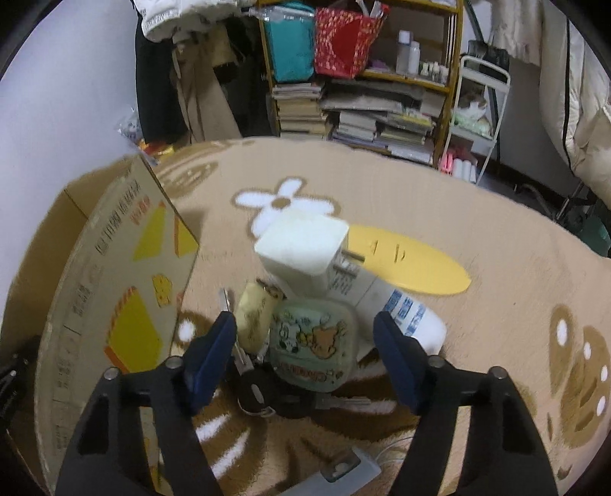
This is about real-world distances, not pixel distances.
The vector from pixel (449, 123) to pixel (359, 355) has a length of 87.0 centimetres.
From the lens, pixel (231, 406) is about 13.4 centimetres away.
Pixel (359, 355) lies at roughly 14.6 centimetres from the camera.
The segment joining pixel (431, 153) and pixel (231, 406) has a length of 100.9 centimetres.
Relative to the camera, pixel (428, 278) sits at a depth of 17.3 centimetres.
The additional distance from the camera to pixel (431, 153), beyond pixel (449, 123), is 16.3 centimetres.
